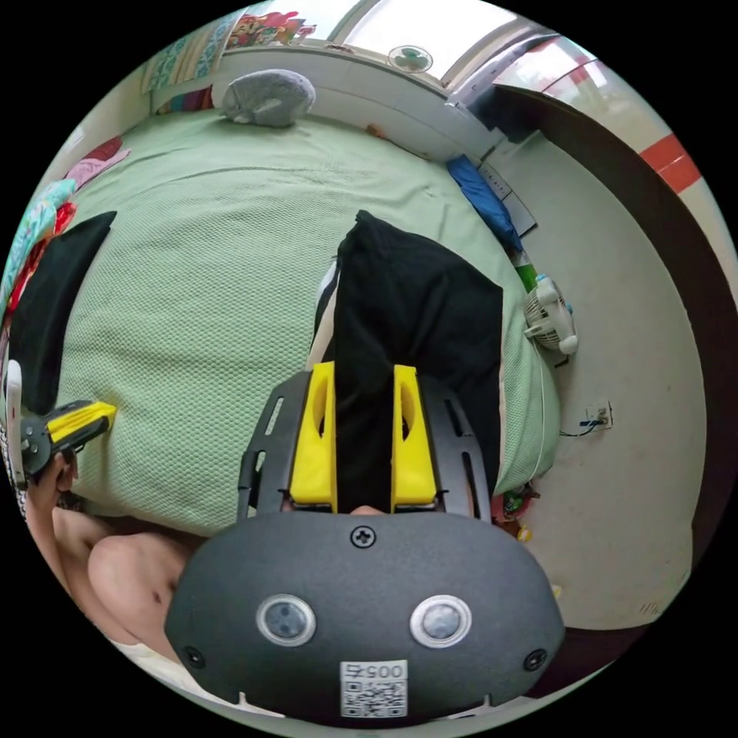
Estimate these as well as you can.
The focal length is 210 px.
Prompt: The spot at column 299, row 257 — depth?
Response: That's 0.291 meters.

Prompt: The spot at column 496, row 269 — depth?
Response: That's 0.551 meters.

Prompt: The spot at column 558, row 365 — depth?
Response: That's 0.591 meters.

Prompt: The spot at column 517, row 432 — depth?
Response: That's 0.381 meters.

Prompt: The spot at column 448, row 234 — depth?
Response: That's 0.494 meters.

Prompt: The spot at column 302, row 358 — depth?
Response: That's 0.254 meters.

